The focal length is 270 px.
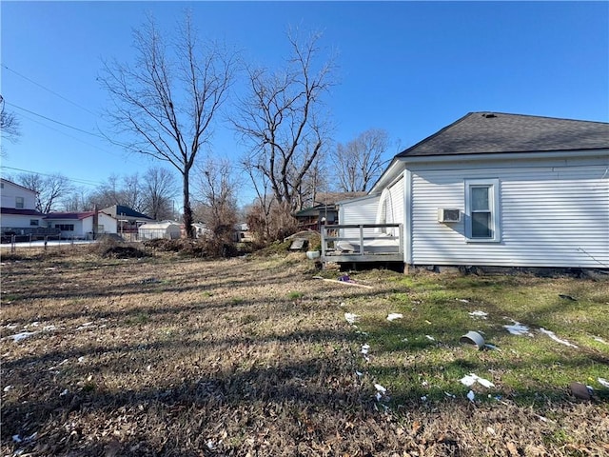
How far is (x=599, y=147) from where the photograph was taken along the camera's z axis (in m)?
6.10

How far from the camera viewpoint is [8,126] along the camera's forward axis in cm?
1862

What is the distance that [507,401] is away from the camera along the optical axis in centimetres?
218

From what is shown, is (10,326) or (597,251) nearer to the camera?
(10,326)

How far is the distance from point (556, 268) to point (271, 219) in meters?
12.7

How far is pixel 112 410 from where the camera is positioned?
2.16 metres

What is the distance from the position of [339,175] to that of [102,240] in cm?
3112

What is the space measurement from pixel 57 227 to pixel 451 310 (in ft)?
143

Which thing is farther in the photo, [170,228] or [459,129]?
[170,228]

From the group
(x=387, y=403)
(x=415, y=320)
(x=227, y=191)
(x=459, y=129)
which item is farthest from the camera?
(x=227, y=191)

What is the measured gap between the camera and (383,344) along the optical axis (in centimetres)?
325

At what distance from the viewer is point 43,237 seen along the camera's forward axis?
28.1m

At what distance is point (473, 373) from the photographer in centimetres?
259

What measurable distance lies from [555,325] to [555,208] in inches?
162

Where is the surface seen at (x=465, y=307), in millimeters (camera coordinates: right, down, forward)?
(2706, 1333, 4605)

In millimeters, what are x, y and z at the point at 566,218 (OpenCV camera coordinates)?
(6233, -238, 6527)

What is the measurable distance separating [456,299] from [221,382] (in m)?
4.41

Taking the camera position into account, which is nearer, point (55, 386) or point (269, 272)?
point (55, 386)

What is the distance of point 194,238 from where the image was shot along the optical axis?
15148mm

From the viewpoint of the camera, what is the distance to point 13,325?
13.6 ft

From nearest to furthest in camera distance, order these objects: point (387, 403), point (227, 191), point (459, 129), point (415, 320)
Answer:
point (387, 403)
point (415, 320)
point (459, 129)
point (227, 191)

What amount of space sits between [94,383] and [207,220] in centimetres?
1273

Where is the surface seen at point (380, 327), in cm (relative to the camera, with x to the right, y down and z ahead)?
(105, 137, 381)
